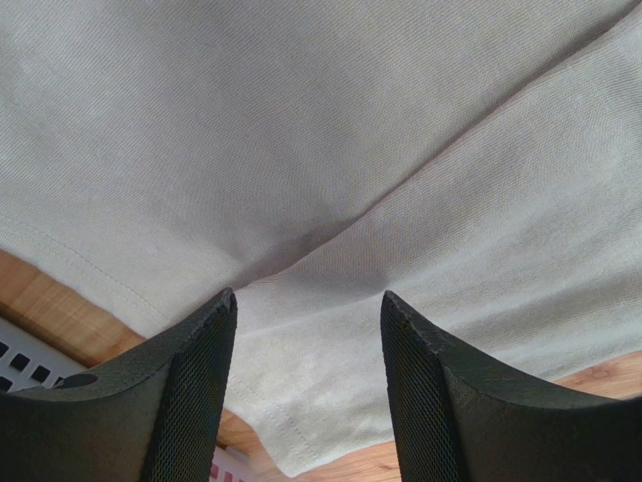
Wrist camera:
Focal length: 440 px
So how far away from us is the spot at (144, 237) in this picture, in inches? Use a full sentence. The spot at (144, 237) has a depth from the camera of 6.5 in.
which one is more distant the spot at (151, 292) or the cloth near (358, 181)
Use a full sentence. Of the pair the spot at (151, 292) and the cloth near (358, 181), the one farther out is the spot at (151, 292).
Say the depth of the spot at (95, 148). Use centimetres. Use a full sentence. The camera sees the spot at (95, 148) at a depth of 14.3 cm.
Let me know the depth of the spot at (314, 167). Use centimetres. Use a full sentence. The spot at (314, 167) has a depth from the camera of 13.7 cm.
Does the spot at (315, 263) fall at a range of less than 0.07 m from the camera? No
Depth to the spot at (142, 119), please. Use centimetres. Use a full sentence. The estimated depth of the spot at (142, 119) from the camera is 13.5 cm.
